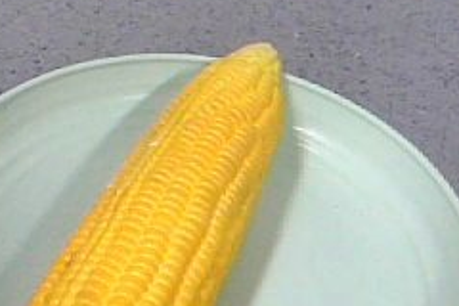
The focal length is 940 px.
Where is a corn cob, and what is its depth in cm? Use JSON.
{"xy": [152, 253], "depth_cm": 28.0}
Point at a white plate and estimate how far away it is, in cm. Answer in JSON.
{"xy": [360, 285], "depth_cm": 31.8}
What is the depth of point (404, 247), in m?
0.330
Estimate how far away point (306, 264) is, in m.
0.323
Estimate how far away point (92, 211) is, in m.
0.311
